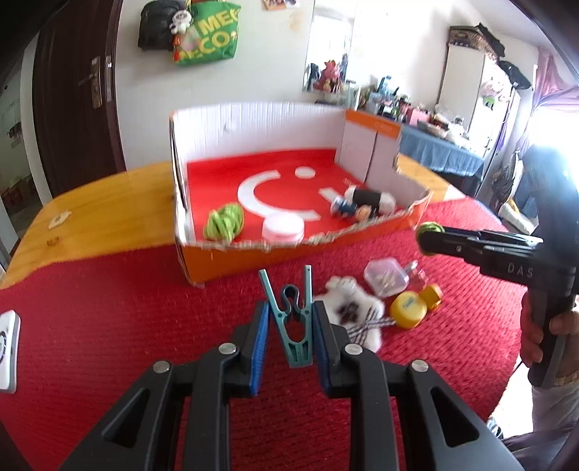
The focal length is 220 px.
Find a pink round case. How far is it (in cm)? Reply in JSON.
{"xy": [283, 226], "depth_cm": 20.0}
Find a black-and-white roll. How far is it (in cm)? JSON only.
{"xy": [369, 198], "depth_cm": 25.2}
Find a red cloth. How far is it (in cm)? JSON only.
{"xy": [109, 326], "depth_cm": 12.5}
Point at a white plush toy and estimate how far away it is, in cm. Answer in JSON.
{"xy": [353, 312], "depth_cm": 15.1}
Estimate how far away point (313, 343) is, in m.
0.104
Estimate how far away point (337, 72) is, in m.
1.034
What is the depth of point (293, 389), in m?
0.119
